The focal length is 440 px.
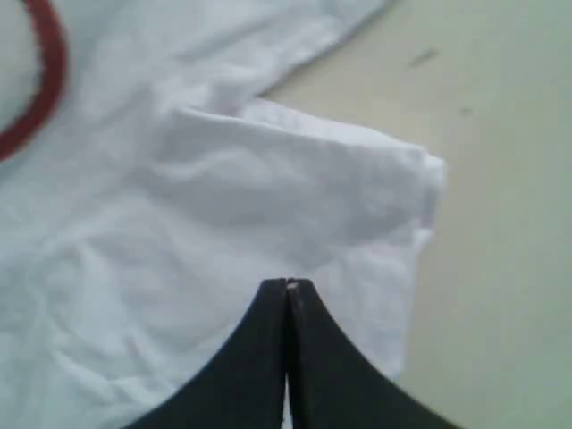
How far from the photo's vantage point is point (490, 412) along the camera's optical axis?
20.9cm

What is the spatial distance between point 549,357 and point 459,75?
13.6cm

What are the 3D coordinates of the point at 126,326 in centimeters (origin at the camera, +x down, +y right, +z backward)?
(6.2, -7.4, -20.8)

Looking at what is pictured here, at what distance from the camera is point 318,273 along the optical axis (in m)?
0.202

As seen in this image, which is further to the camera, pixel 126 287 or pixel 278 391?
pixel 126 287

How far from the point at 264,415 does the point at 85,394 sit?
7.31 inches

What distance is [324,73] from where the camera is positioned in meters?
0.197

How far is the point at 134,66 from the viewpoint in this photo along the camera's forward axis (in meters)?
0.192

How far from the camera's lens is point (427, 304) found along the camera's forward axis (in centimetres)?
20.5

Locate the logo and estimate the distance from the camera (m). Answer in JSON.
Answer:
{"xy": [49, 72], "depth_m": 0.200}

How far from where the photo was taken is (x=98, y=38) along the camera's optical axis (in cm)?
19.2

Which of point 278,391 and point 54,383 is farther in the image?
point 54,383

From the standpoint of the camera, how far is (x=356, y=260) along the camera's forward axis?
0.200 metres

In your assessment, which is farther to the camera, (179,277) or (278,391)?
(179,277)

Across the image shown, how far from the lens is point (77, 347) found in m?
0.208

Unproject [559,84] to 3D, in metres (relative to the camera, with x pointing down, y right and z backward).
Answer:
(-0.049, 0.122, -0.197)

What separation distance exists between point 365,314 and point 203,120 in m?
0.113

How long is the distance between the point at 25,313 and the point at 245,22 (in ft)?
0.545
